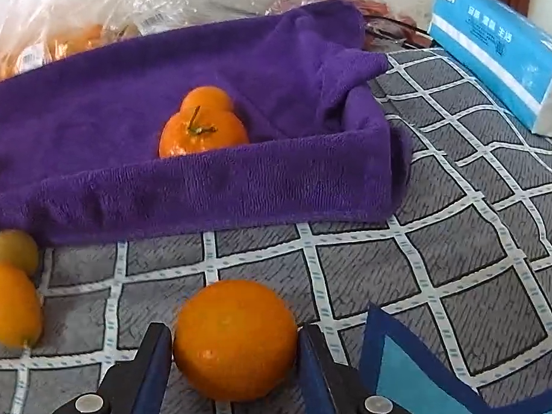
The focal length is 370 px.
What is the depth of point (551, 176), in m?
0.149
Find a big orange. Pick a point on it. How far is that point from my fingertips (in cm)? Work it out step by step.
Where the fingertips would meet: at (237, 342), depth ≈ 12.9 cm
Big orange: at (234, 341), depth ≈ 10.3 cm
Ahead = object depth - fingertip depth = 10.3 - 12.9 = -2.6 cm
Right of the fingertips ≈ -0.1 cm
Down from the fingertips ≈ -0.8 cm
Straight-line distance = √(ahead² + right² + down²) = √((-2.6)² + (-0.1)² + (-0.8)²) = 2.7 cm
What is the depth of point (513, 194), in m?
0.147
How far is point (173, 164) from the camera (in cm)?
15.0
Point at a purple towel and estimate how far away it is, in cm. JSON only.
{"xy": [70, 132], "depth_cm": 25.0}
